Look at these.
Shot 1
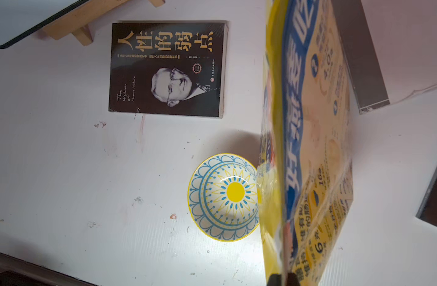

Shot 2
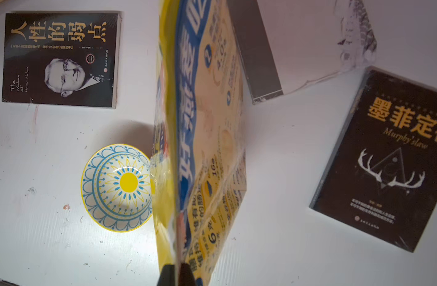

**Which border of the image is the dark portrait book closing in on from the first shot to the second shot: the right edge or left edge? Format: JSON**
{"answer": "left edge"}

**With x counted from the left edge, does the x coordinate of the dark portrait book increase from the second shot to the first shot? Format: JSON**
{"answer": "yes"}

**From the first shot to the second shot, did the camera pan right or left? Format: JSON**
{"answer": "right"}

